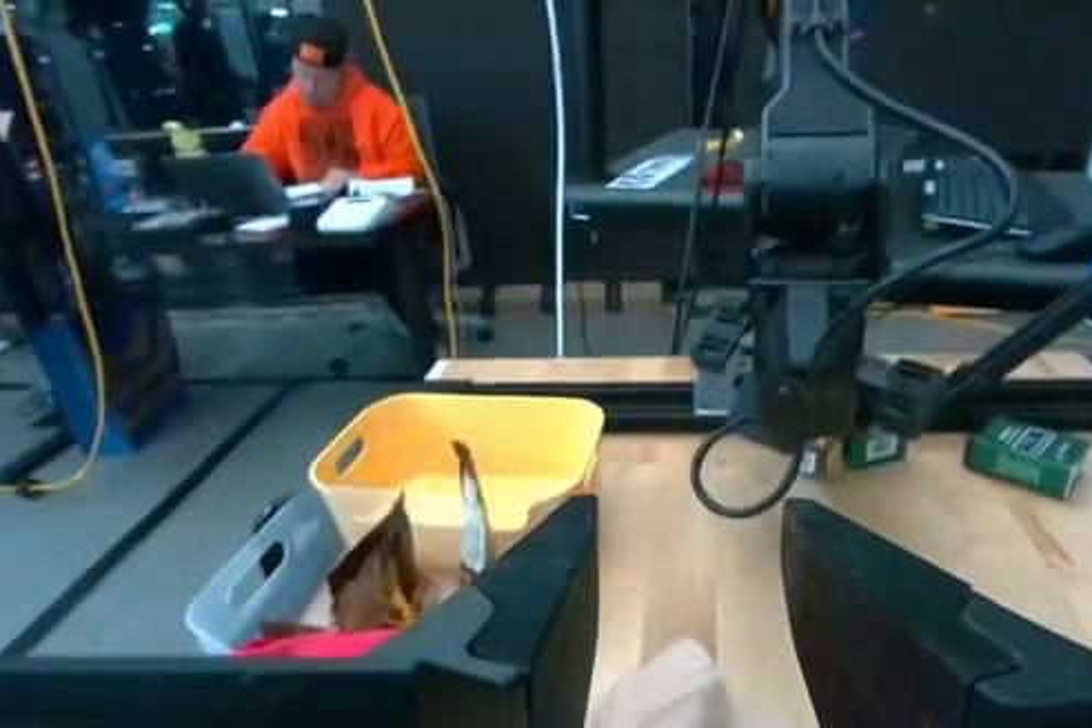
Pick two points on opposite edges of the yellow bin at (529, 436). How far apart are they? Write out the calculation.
Actual size ≈ 21.1 cm
Edge pixels: (311, 475), (588, 485)
Size in pixels = √((588 − 311)² + (485 − 475)²) = 277 px
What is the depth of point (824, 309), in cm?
40.4
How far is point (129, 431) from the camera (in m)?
2.73
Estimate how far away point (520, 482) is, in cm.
64.1
